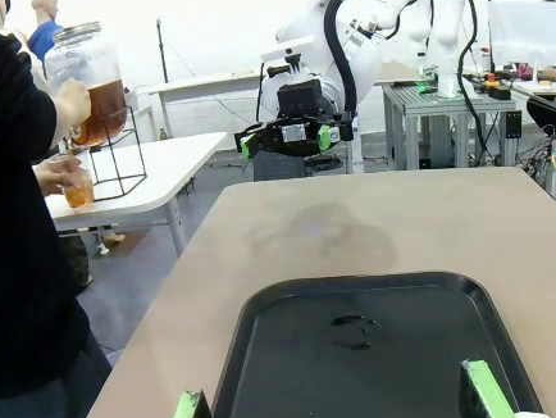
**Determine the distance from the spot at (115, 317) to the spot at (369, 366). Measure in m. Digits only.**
2.01

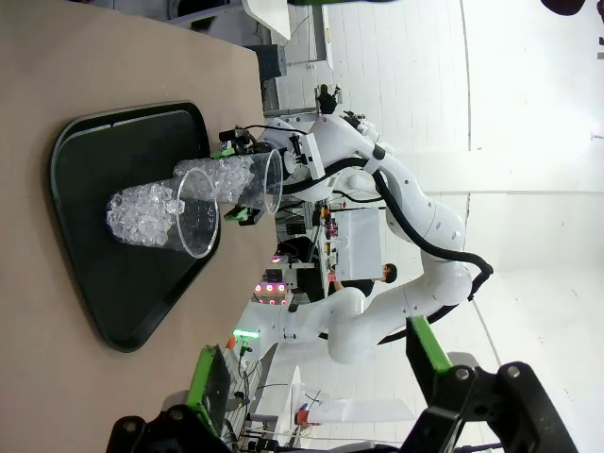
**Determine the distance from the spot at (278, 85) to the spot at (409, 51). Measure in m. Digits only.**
1.55

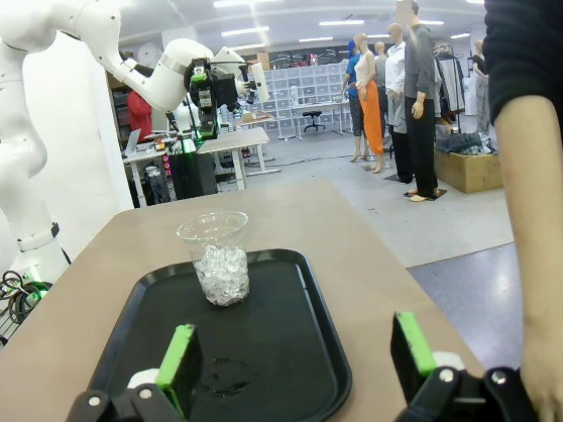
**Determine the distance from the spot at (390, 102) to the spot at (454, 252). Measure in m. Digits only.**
2.10

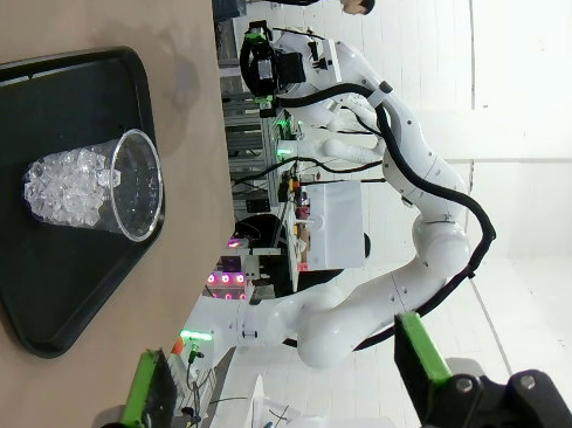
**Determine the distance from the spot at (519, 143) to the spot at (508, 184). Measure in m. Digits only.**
0.45

